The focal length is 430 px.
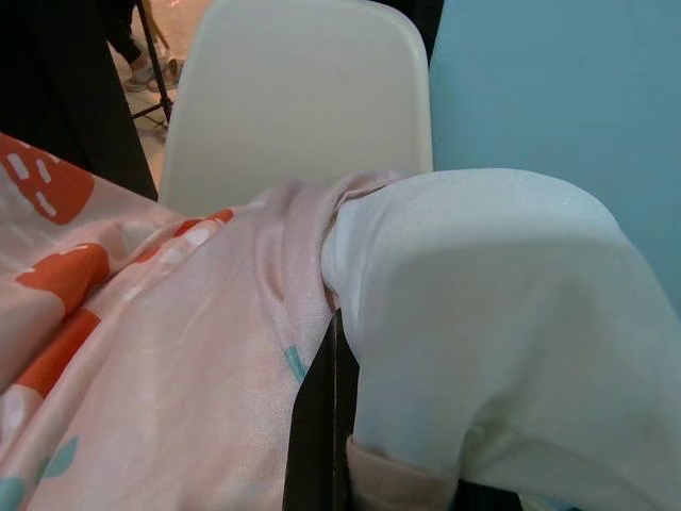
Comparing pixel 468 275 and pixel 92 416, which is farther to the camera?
pixel 92 416

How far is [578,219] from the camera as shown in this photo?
0.064 m

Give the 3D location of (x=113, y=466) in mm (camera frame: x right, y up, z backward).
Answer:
(-54, -51, -102)

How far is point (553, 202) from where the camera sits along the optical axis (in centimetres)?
6.8

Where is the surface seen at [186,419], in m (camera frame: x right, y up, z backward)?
(-0.037, -0.040, -0.102)

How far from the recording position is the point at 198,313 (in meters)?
0.127

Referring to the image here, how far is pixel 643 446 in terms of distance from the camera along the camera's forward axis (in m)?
0.058

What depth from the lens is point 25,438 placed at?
0.422 feet

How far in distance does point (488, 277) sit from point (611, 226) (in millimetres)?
22

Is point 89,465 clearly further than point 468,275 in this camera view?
Yes

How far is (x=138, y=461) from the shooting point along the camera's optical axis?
99 millimetres

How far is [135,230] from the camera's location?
0.236 m

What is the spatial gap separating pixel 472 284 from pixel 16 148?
9.44 inches

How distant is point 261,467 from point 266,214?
0.276 ft

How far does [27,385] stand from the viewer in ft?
0.480

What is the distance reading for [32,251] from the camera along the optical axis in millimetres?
196

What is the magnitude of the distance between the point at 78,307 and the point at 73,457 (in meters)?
0.086

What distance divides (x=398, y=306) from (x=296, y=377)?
4.5 cm

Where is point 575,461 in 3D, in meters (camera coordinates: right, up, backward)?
(0.033, -0.030, -0.060)

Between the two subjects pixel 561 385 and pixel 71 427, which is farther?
pixel 71 427

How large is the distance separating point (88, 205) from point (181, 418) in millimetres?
177
